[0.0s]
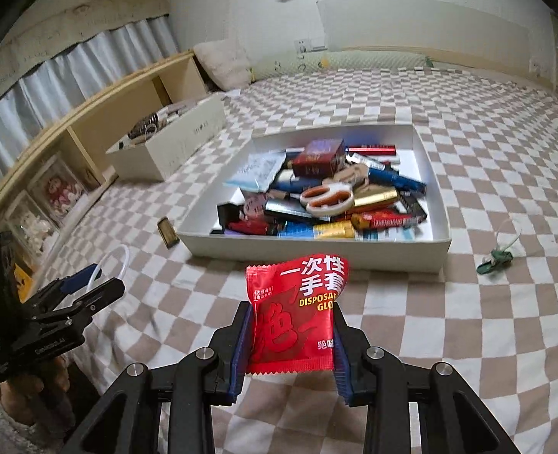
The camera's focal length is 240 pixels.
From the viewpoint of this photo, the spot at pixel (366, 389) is 5.7 cm away.
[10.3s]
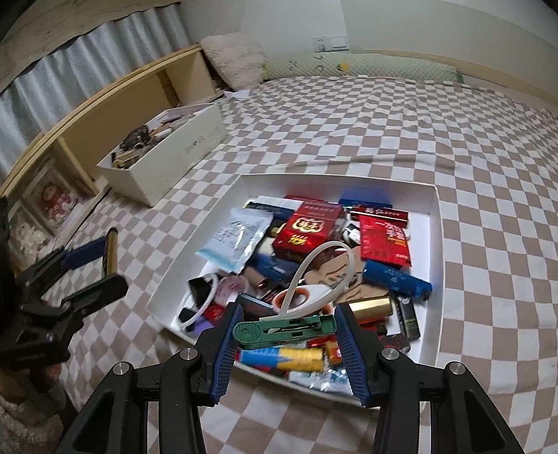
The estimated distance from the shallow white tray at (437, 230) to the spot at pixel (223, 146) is 54.9 cm.
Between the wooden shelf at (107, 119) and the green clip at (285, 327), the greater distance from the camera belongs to the wooden shelf.
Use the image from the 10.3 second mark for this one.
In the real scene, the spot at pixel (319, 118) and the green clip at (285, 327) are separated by 58.9 cm, point to point.
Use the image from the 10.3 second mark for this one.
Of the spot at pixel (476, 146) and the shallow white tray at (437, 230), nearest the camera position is the shallow white tray at (437, 230).
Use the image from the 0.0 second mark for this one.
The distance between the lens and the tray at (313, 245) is 21.5 cm.
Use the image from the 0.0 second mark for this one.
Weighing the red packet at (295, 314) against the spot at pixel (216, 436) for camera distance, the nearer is the red packet at (295, 314).
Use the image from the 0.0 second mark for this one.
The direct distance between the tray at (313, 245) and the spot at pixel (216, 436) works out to 19.4 cm.
